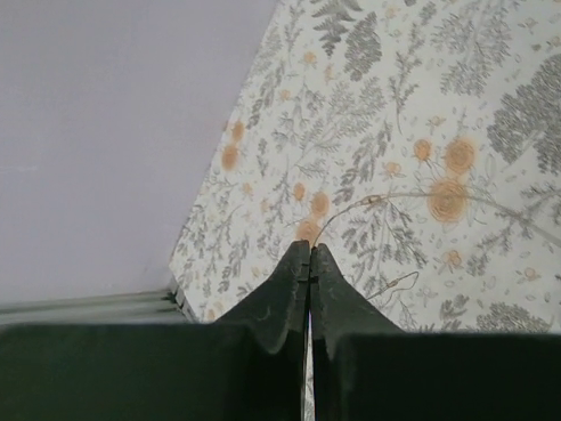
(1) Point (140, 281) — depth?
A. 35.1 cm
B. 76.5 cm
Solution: B.
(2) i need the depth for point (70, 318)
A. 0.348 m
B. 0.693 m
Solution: B.
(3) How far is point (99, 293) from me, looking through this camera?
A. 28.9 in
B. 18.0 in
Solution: A.
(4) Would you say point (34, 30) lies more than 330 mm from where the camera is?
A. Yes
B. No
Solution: A.
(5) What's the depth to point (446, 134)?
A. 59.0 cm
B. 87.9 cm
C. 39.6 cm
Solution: C.
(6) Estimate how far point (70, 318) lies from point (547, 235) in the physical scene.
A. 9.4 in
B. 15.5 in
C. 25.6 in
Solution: C.
